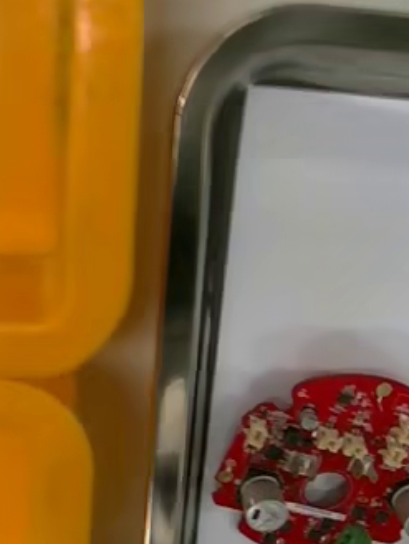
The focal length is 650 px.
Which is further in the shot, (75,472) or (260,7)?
(260,7)

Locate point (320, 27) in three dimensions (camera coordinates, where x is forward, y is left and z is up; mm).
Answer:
(199, -34, 72)

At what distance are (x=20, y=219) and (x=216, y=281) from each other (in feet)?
0.239

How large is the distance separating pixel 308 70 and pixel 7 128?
10.1 centimetres

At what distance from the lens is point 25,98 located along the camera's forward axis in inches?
8.43

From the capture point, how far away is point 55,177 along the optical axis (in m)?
0.222

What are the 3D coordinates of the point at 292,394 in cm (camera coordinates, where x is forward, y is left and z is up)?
(24.1, -3.2, -4.5)

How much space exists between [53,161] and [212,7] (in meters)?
0.073

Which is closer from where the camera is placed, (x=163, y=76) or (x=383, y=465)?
(x=163, y=76)

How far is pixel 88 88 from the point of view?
0.155 m

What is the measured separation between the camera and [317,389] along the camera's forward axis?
0.789 ft

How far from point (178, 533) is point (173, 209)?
0.121 metres

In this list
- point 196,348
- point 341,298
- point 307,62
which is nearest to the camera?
point 307,62

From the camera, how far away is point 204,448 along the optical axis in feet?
0.830

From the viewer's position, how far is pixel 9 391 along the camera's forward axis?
0.169m

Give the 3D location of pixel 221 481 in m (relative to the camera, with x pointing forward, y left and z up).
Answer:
(0.252, -0.006, -0.082)

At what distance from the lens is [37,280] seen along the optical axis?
0.204 metres

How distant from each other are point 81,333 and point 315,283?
0.351ft

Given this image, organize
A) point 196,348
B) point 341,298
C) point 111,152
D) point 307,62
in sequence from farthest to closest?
1. point 341,298
2. point 196,348
3. point 307,62
4. point 111,152

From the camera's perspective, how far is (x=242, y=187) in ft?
0.762

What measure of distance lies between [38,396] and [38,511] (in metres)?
0.036

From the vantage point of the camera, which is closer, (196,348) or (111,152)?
(111,152)

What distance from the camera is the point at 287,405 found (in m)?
0.253
